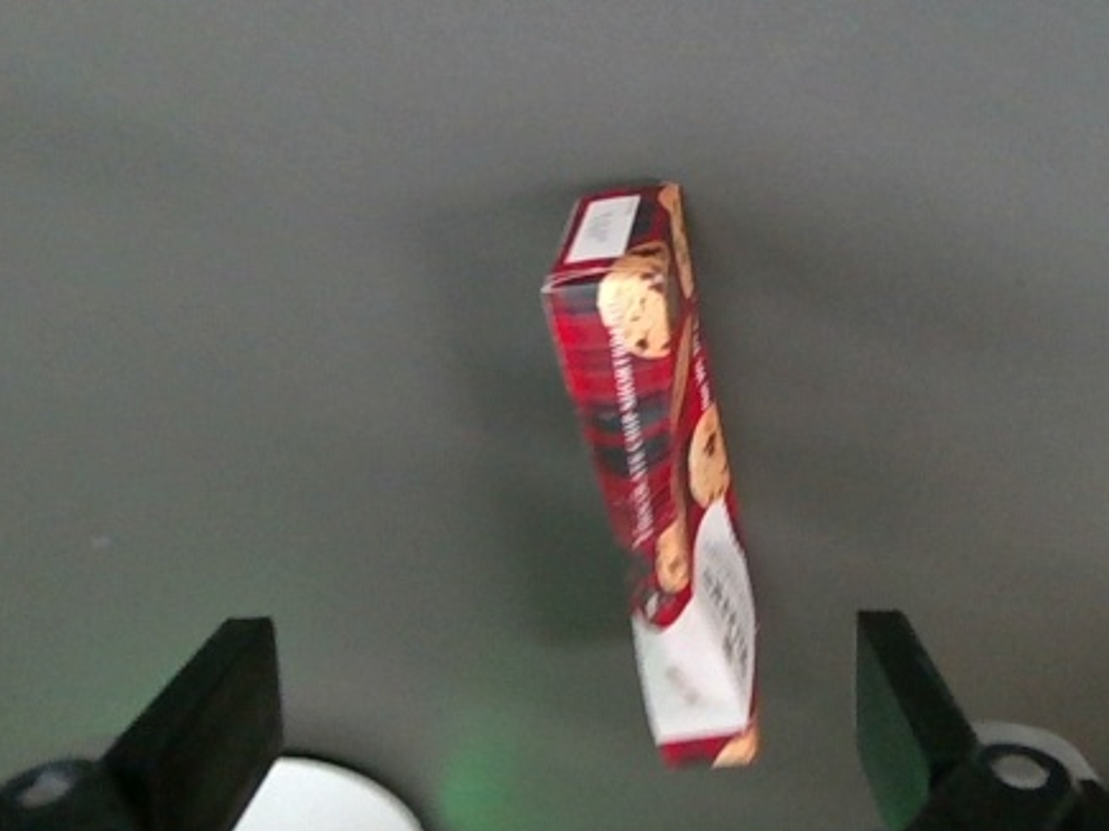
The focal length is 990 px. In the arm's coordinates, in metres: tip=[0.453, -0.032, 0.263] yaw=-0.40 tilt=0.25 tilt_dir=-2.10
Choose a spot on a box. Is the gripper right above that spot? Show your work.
Box: pixel (664, 477)
Spot straight below the gripper: (615, 185)
Offset right in the image ≈ 0.018 m
Offset up in the image ≈ -0.085 m
Image right, in the arm's axes = (cos(yaw), sin(yaw)) = (cos(-0.40), sin(-0.40)) = (0.921, -0.389)
Image up, in the arm's axes = (-sin(yaw), cos(yaw)) = (0.389, 0.921)
Move = offset right * image right + offset up * image up = 0.018 * (0.921, -0.389) + (-0.085) * (0.389, 0.921) = (-0.016, -0.085) m
Goal = tip + move = (0.453, -0.032) + (-0.016, -0.085) = (0.437, -0.117) m
Distance to move = sqrt((-0.016)^2 + (-0.085)^2) = 0.086 m
Lined up (within 0.02 m)? 0.086 >= 0.02, so no
